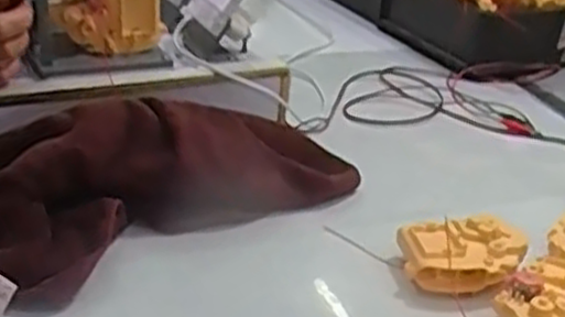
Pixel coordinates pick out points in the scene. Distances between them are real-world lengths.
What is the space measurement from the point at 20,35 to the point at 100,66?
0.377 ft

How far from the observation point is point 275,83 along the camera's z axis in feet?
2.62

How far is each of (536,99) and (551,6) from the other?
130 mm

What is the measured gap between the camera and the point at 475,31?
1.02 metres

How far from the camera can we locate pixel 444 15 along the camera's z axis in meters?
1.03

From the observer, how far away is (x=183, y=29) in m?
0.82

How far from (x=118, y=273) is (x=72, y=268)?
34mm

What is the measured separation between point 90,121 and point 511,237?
1.093 ft

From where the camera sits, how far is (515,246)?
627 mm

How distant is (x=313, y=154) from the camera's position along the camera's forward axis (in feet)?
2.29

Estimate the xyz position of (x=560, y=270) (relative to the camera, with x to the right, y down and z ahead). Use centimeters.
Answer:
(20.9, 8.4, 60.2)

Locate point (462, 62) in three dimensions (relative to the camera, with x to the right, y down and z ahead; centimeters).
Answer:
(22.8, -12.1, 104.0)

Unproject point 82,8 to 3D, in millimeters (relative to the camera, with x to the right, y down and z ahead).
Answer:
(-169, -126, 721)

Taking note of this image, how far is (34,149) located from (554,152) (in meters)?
0.53

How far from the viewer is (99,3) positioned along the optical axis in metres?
0.73

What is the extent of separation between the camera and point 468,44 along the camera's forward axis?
1025mm

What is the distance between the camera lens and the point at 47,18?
0.70m

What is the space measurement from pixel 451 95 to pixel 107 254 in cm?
52.1
